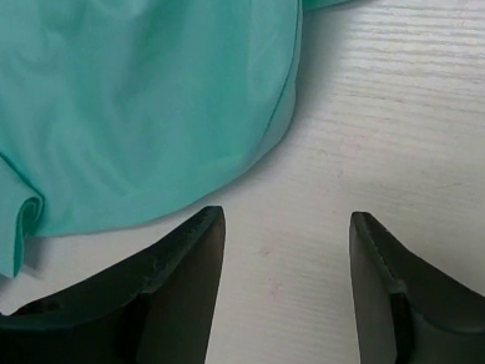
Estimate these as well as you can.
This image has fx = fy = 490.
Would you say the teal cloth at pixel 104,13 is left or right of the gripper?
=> The teal cloth at pixel 104,13? left.
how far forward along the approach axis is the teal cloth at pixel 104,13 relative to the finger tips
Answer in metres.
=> 0.149 m or so.
